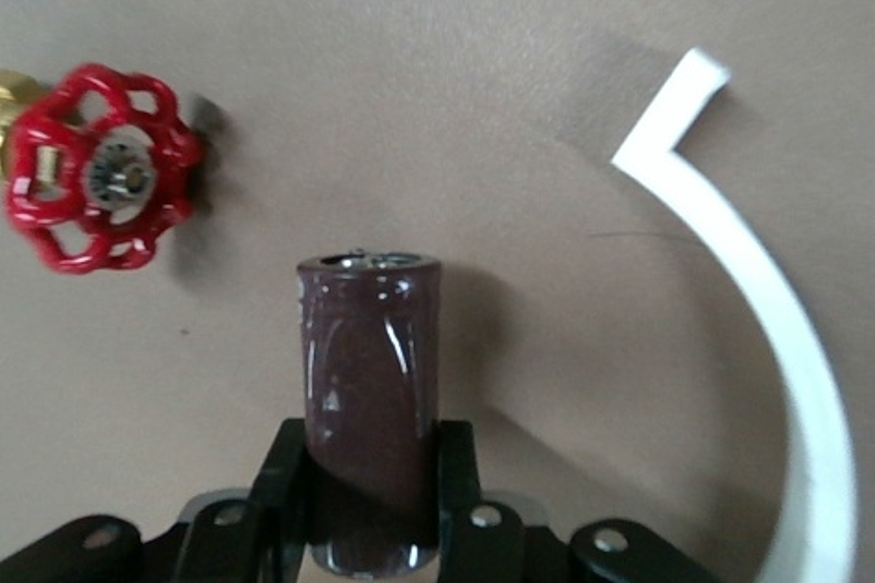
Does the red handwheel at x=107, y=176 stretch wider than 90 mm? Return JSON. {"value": false}
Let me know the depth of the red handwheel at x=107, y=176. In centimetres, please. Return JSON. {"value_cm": 15.9}
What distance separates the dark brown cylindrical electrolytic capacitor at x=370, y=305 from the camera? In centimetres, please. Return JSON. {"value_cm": 13.4}
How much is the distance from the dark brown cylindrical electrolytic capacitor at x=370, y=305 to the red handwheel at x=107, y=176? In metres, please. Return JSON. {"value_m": 0.070}
